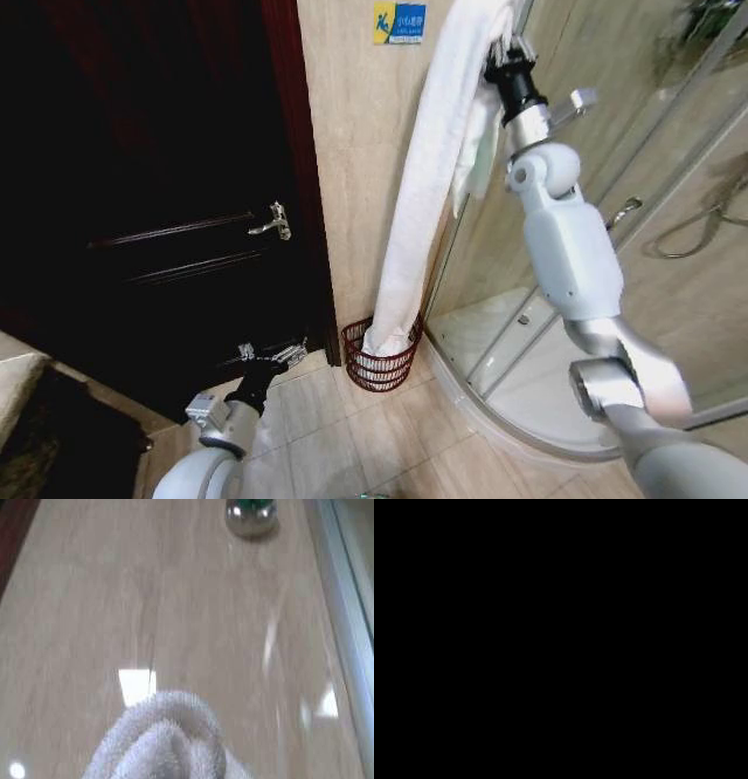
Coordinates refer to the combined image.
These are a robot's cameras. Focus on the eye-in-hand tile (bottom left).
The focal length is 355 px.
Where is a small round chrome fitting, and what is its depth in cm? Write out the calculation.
Location: (252, 511)
Endpoints: (226, 511), (276, 505)
Size in the image = √((276 - 226)² + (511 - 505)²) = 50 px
Actual size ≈ 9.0 cm
Distance from the camera = focal length × actual size / size in the image = 355 × 9.0 / 50 = 63.9 cm
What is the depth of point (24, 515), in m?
0.666
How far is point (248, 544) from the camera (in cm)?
62.3
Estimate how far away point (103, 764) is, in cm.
18.6
